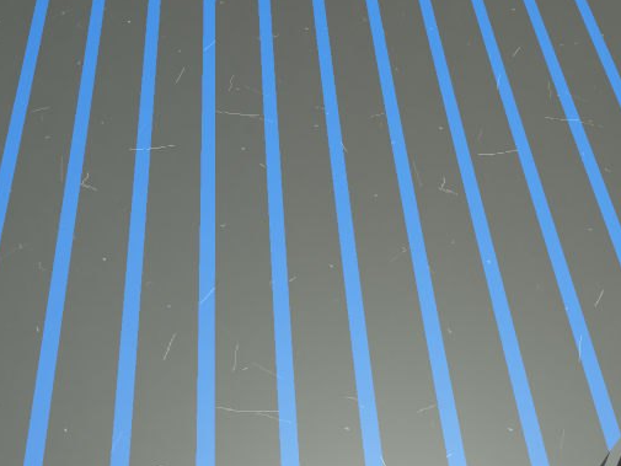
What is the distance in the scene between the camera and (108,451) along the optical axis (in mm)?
366

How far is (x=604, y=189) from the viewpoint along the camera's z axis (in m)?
0.487

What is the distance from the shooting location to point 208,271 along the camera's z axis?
1.407 feet

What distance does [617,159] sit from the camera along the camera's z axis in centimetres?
50.3
